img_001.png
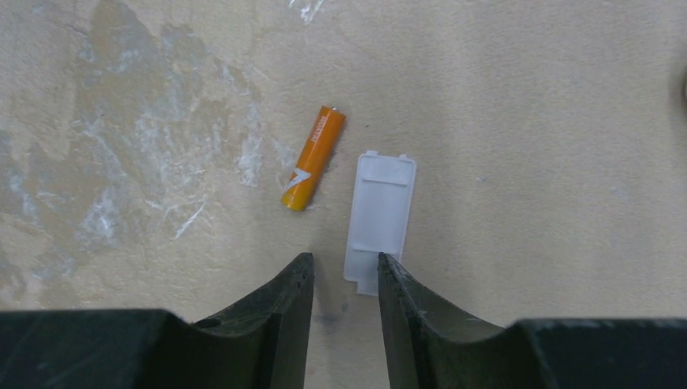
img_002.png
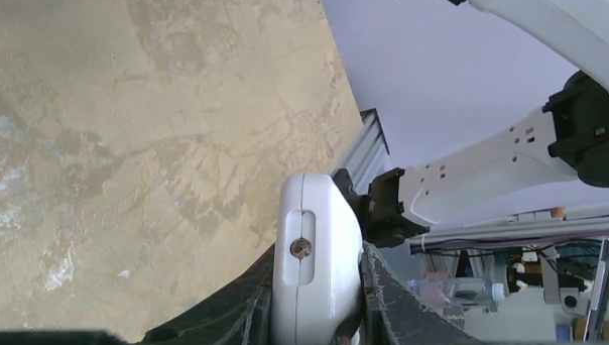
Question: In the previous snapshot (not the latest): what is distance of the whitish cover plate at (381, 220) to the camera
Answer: The depth is 15.1 cm.

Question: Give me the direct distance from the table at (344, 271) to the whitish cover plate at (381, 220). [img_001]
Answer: Somewhere around 2.8 cm.

